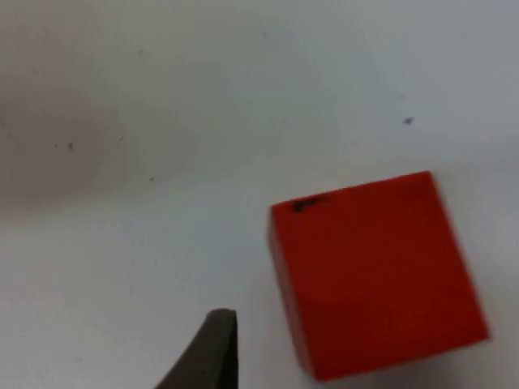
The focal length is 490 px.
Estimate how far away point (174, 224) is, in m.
0.183
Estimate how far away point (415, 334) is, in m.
0.128
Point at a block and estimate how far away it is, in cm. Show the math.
Position in the image: (378, 271)
Edge pixels: (353, 186), (398, 364)
Size in pixels = sqrt((398 - 353)^2 + (364 - 186)^2) = 184 px
Actual size: about 4.8 cm
Distance = focal length * actual size / size in pixels = 490 * 4.8 / 184 = 12.8 cm
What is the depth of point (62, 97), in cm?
19.3
